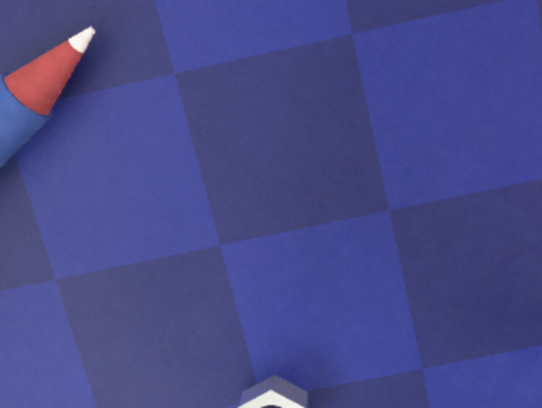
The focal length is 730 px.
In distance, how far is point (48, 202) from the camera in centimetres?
17.6

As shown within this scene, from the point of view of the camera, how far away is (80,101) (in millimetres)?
170

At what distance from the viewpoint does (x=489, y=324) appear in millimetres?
170

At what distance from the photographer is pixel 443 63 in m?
0.158

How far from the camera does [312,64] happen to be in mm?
162

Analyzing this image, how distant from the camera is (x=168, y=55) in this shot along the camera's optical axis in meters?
0.165

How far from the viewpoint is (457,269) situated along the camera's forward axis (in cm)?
16.8

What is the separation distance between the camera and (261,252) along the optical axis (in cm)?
17.3

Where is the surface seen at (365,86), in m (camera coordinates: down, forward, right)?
(-0.026, 0.161, 0.021)

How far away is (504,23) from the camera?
155 millimetres
